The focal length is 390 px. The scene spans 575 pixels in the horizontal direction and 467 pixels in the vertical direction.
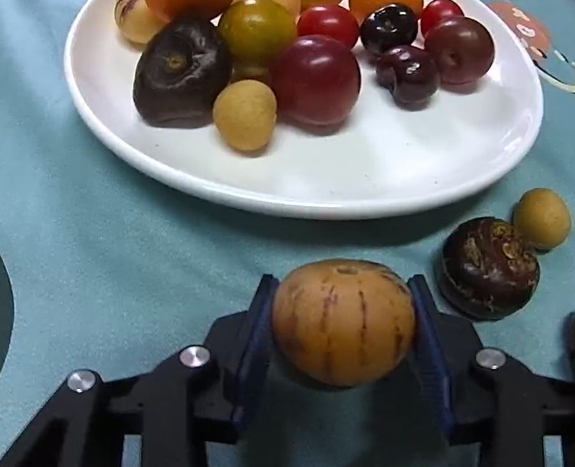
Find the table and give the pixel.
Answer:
[24, 193]

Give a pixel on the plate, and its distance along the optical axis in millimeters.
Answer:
[406, 174], 158 millimeters

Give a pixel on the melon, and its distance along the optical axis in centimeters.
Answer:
(343, 320), 9.5 centimeters

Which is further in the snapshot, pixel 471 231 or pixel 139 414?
pixel 471 231

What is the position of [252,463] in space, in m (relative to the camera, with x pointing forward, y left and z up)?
(0.104, 0.013, -0.070)

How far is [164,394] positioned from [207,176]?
91 mm

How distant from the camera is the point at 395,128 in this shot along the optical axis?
0.17m

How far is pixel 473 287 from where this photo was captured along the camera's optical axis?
0.12 m

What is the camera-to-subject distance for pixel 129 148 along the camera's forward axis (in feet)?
0.39

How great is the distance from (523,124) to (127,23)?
0.666 ft

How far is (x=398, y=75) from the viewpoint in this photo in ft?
0.56

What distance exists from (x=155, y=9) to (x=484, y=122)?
17.2 centimetres

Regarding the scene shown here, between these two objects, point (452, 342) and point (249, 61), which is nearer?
point (452, 342)

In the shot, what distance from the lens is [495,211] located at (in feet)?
0.52

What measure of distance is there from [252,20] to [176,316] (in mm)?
126

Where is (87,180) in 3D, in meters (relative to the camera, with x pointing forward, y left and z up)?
(0.151, 0.086, 0.020)

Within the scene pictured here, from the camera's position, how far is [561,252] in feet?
0.49

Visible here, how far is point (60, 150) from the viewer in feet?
0.52

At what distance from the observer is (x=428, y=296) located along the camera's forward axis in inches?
4.06

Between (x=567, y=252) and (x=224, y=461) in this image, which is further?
(x=567, y=252)
